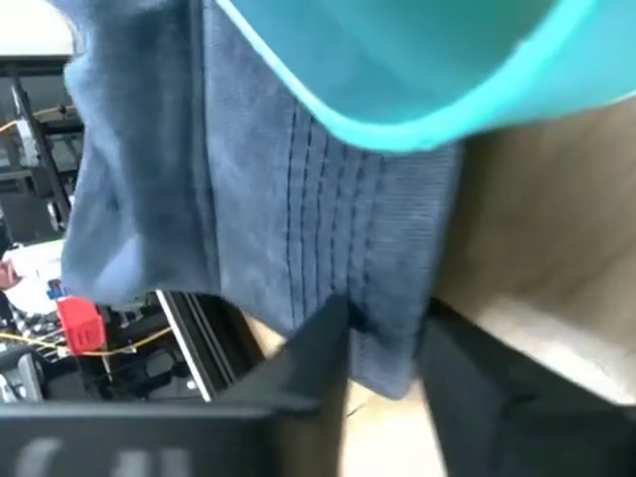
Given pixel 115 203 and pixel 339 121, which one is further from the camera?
pixel 115 203

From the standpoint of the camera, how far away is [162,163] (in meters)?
0.142

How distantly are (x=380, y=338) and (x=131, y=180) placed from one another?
0.309 feet

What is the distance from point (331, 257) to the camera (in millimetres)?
109

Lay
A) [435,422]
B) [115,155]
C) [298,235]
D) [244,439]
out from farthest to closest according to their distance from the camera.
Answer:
[115,155], [298,235], [435,422], [244,439]

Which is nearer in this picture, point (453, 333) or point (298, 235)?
point (453, 333)

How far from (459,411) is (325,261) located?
0.050 m

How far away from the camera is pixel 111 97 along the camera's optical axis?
0.443 ft

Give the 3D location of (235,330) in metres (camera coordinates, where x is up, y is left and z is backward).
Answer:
(-0.052, 0.047, -0.248)

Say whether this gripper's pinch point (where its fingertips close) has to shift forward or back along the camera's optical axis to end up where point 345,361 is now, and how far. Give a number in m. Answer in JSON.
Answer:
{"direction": "back", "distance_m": 0.024}

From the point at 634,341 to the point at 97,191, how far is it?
163 mm

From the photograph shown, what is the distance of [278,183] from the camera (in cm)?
11.5

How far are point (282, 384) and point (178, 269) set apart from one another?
0.105 m

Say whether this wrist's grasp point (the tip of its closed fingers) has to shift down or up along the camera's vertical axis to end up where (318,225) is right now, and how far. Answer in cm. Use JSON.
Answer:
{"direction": "up", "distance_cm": 2.3}

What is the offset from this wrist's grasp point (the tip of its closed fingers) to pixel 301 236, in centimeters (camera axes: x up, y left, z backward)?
(2.1, 2.3, -0.6)

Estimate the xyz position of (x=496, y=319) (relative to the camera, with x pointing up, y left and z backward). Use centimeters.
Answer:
(-1.8, -4.0, -9.4)

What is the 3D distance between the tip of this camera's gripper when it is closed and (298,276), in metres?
0.029

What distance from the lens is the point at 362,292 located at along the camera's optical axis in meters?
0.106

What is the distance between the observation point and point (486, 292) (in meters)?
0.094

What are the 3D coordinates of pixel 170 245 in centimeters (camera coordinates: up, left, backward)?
(-0.3, 5.1, -15.2)

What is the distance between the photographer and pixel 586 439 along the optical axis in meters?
0.042

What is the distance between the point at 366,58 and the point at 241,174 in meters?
0.062

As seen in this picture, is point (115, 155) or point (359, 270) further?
point (115, 155)

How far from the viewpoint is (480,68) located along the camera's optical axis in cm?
7.2

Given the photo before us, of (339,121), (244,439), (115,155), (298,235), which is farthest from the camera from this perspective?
(115,155)

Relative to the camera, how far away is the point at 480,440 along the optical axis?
0.220 feet

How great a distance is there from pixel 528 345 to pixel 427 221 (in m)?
0.035
